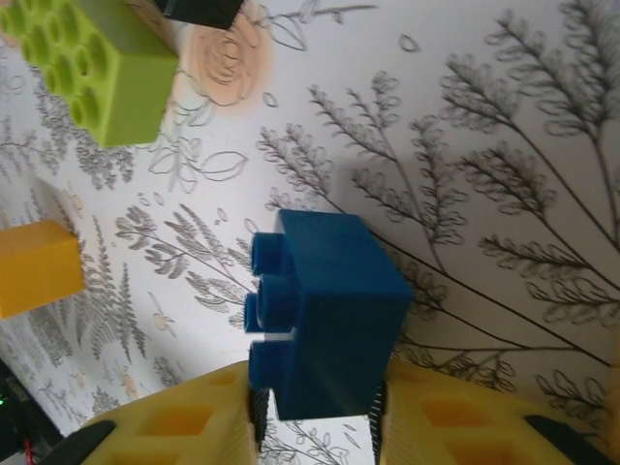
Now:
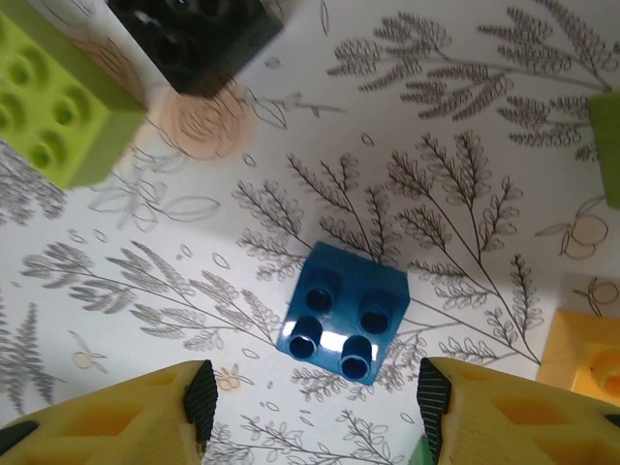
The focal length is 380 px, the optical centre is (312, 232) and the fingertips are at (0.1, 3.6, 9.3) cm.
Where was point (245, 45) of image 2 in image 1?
out of view
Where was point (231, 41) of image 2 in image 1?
out of view
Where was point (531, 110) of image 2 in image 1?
out of view
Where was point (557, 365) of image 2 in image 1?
out of view
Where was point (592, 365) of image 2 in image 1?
out of view
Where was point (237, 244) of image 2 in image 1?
[266, 207]
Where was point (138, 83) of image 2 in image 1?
[168, 28]
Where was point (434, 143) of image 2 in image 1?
[520, 29]
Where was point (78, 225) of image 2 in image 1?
[144, 188]
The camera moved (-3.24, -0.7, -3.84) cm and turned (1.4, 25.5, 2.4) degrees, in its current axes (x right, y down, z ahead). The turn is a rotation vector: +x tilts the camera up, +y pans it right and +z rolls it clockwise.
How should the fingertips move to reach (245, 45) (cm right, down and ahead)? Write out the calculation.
In image 1: out of view, so can't triangulate
Estimated depth ≈ 10.1 cm
Right of the camera = (x - centre x) · depth / focal length = (245 - 312) · 10.1 / 380 = -1.8 cm
Down from the camera = (y - centre y) · depth / focal length = (45 - 232) · 10.1 / 380 = -5.0 cm
From the fingertips = (right, down, depth) - fingertips = (-1.8, -5.0, 10.1) - (0.1, 3.6, 9.3) = (-1.9, -8.6, 0.8) cm
If I closed now, would that point be between the fingertips? no
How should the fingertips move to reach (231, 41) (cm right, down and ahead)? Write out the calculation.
In image 1: out of view, so can't triangulate
Estimated depth ≈ 9.4 cm
Right of the camera = (x - centre x) · depth / focal length = (231 - 312) · 9.4 / 380 = -2.0 cm
Down from the camera = (y - centre y) · depth / focal length = (41 - 232) · 9.4 / 380 = -4.7 cm
From the fingertips = (right, down, depth) - fingertips = (-2.0, -4.7, 9.4) - (0.1, 3.6, 9.3) = (-2.1, -8.3, 0.1) cm
If I closed now, would that point be between the fingertips? no
